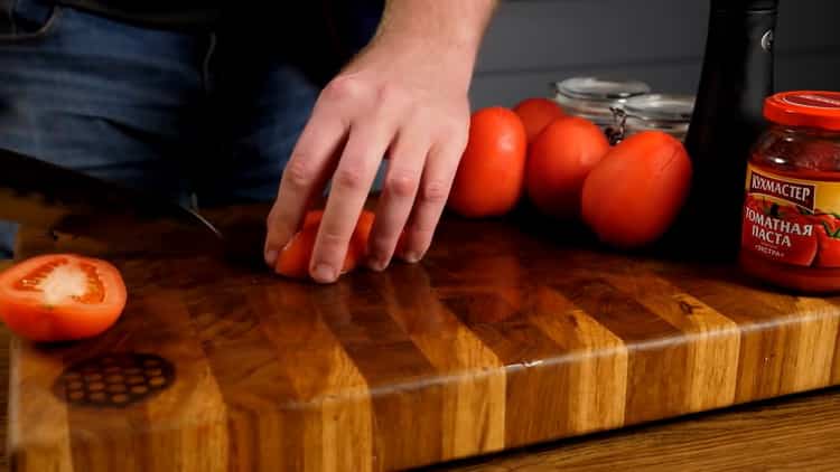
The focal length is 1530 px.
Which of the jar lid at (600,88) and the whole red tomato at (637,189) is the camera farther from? The jar lid
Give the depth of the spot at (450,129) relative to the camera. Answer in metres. 1.013 metres
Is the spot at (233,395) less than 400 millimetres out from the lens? Nope
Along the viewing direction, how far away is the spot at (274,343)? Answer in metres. 0.922 metres
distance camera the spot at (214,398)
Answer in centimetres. 86.3 centimetres
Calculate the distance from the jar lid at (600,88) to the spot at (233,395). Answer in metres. 0.507 metres
